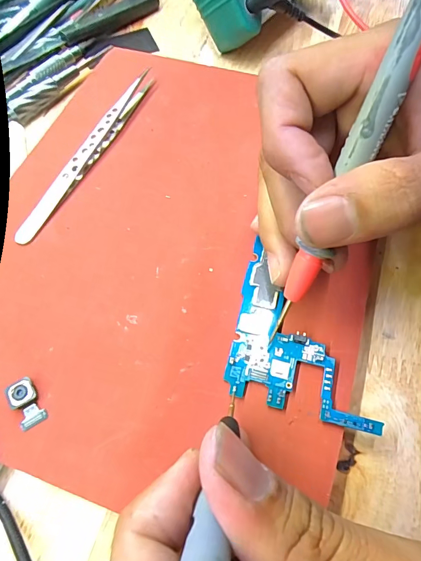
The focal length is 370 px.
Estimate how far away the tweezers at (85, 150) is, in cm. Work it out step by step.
Edge pixels: (146, 71), (19, 244)
Actual size across the view ≈ 11.9 cm
Apparent size = √((146 − 19)² + (244 − 71)²) = 215 px
Depth = focal length × actual size ÷ apparent size = 370 × 11.9 ÷ 215 = 20.5 cm
